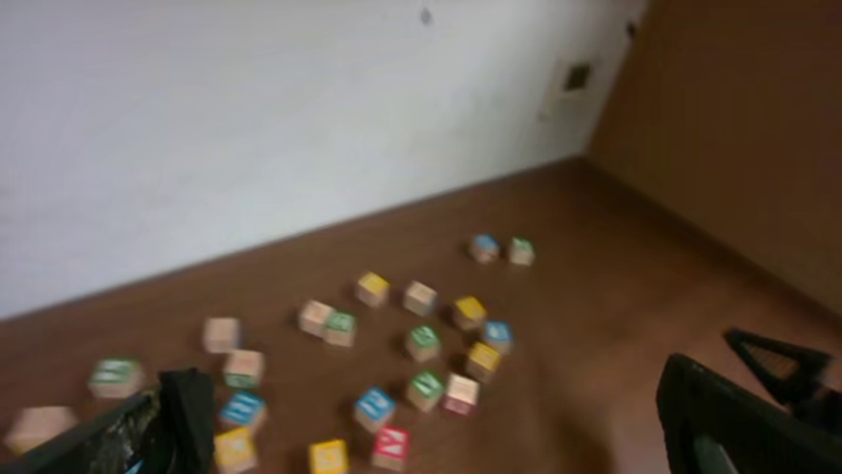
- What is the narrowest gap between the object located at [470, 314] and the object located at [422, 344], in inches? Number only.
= 1.6
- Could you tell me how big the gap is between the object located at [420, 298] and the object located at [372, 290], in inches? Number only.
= 1.1
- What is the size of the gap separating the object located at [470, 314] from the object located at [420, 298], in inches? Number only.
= 1.1
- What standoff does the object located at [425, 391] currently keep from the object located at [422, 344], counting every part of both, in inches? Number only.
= 1.5
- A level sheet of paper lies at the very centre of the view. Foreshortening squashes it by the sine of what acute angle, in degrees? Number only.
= 39
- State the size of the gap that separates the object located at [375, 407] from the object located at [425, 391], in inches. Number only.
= 1.2
